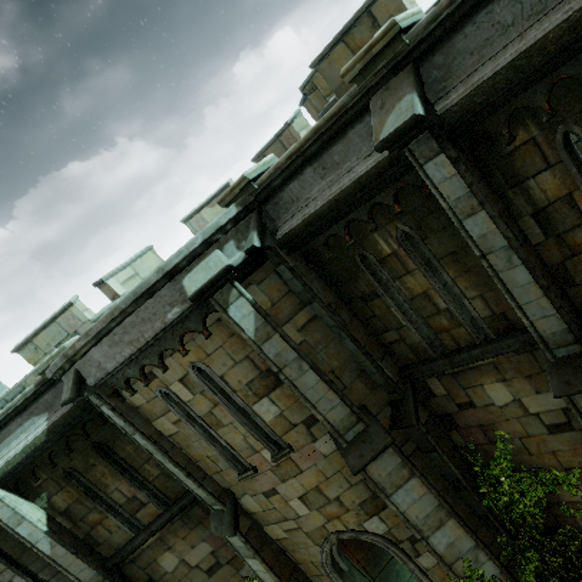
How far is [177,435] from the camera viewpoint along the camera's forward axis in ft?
32.9

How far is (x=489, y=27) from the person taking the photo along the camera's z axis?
4926 mm

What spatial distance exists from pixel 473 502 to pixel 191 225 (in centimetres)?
1293

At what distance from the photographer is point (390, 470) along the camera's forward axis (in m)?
8.59

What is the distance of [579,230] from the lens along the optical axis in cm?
566

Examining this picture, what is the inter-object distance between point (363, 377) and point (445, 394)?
1.66 metres

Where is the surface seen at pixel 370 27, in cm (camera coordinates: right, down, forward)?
(161, -517, 908)

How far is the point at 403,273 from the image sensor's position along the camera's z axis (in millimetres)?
7640

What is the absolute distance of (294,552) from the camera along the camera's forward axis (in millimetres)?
10515

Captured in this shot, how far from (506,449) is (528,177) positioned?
214 inches

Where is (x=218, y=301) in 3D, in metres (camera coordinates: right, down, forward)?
(-1.20, 0.20, 8.24)

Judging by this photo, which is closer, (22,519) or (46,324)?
(22,519)

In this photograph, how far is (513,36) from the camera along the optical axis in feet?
15.7

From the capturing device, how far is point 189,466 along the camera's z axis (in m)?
10.3

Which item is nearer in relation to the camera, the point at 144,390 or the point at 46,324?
the point at 144,390

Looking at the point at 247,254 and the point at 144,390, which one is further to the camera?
the point at 144,390

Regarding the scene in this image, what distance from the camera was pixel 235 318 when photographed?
327 inches

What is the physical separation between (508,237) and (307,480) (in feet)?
21.0

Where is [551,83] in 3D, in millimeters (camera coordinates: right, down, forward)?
(2943, -2341, 4888)

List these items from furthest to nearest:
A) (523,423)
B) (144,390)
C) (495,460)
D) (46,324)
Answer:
(46,324) → (144,390) → (495,460) → (523,423)

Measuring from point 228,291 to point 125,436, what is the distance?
19.7 ft

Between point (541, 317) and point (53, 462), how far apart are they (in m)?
11.6

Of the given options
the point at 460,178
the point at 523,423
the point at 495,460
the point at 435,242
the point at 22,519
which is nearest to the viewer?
the point at 460,178
